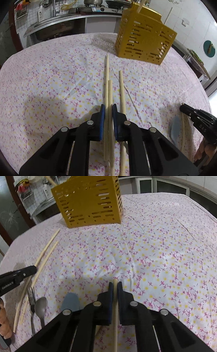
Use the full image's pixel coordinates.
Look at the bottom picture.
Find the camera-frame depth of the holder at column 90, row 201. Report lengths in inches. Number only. 7.1
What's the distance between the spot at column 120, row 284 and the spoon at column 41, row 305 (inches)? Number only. 5.6
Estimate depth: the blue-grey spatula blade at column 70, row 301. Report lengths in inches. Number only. 4.8
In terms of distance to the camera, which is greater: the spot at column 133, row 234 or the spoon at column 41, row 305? spot at column 133, row 234
